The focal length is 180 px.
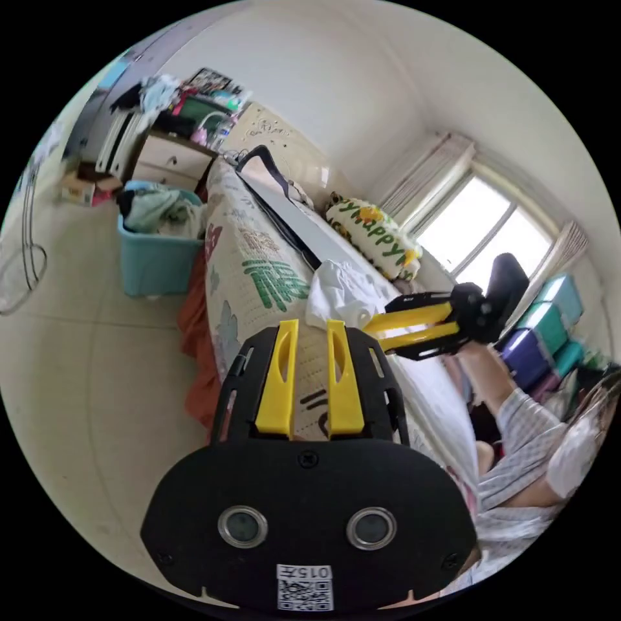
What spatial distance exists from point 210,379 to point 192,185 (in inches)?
56.91

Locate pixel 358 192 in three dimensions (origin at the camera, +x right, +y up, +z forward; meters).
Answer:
(0.677, 1.828, 2.268)

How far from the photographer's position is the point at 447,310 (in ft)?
0.636

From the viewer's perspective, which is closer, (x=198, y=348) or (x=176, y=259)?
(x=198, y=348)

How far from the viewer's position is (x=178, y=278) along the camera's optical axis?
0.614 metres

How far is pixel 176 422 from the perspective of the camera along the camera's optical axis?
378 millimetres

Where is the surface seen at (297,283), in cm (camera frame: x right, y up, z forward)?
(-2.3, 5.4, 29.2)

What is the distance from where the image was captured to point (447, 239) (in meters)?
1.920

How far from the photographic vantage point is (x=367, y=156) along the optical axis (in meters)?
1.881

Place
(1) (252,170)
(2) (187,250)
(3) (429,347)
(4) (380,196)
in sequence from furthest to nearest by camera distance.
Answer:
(4) (380,196) → (1) (252,170) → (2) (187,250) → (3) (429,347)

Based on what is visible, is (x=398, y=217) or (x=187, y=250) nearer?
(x=187, y=250)

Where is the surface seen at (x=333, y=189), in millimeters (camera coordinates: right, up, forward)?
(283, 1681, 2065)

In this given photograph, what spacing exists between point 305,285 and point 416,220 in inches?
103.56

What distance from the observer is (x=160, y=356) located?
469mm

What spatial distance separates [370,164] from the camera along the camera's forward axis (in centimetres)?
199.5

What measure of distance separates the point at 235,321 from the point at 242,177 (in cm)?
97.9

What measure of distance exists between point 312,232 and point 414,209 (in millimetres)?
2101

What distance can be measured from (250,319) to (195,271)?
55.2cm

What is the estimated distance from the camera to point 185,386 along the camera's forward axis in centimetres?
46.7

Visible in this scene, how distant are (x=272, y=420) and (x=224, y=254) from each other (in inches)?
12.92

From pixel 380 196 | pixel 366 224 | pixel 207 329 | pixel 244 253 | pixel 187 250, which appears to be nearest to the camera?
pixel 244 253

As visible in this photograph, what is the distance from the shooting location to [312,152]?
159.9 centimetres

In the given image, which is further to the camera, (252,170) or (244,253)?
(252,170)
